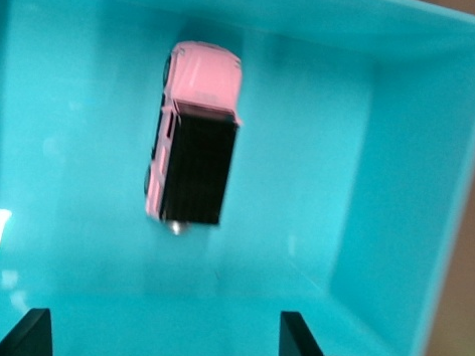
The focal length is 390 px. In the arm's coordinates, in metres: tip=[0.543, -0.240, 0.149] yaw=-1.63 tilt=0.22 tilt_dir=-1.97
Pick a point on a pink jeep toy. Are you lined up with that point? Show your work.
Pink jeep toy: at (186, 179)
Going straight down, the gripper lands at: (139, 218)
Gap right in the picture ≈ 0.028 m
Gap up in the picture ≈ 0.039 m
Picture right, in the arm's axes = (cos(yaw), sin(yaw)) = (cos(-1.63), sin(-1.63)) = (-0.059, -0.998)
Picture up, in the arm's axes = (-sin(yaw), cos(yaw)) = (0.998, -0.059)
Move = gap right * picture right + gap up * picture up = 0.028 * (-0.059, -0.998) + 0.039 * (0.998, -0.059) = (0.037, -0.030) m
New position = tip + move = (0.543, -0.240) + (0.037, -0.030) = (0.580, -0.270) m
Distance to move = sqrt(0.037^2 + (-0.030)^2) = 0.048 m
Lined up (within 0.02 m)? 0.048 >= 0.02, so no
